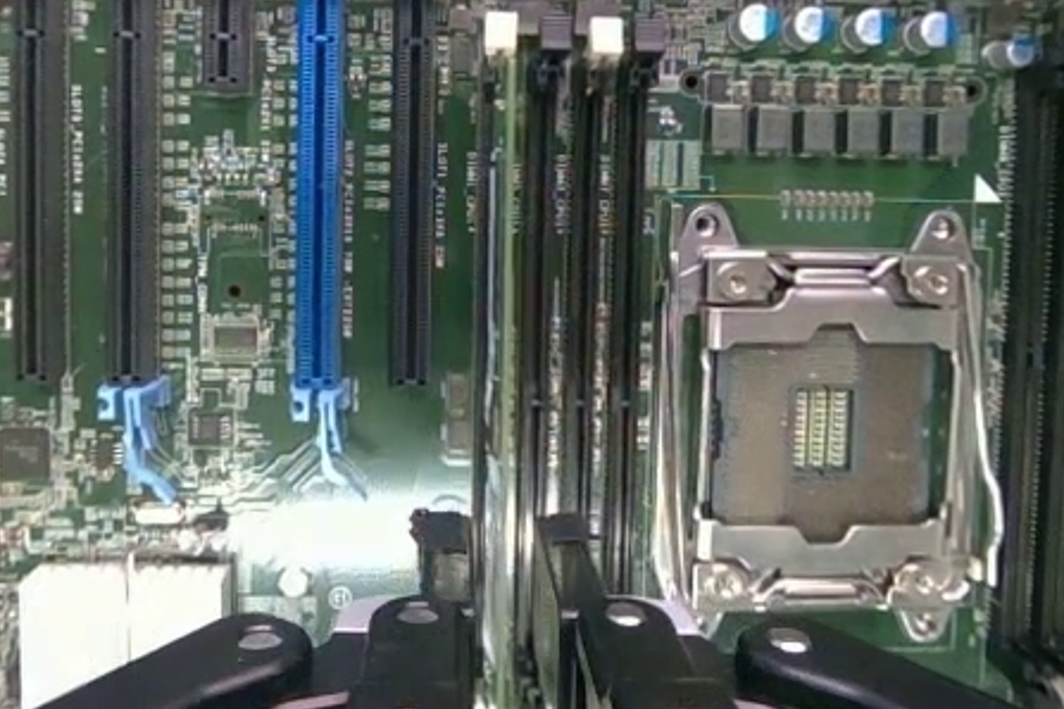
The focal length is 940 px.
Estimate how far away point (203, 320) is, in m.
0.213
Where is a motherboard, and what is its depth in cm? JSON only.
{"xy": [189, 262], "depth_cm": 21.2}
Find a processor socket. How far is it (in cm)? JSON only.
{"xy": [817, 427], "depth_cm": 21.8}
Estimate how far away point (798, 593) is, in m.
0.217
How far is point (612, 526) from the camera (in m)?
0.218
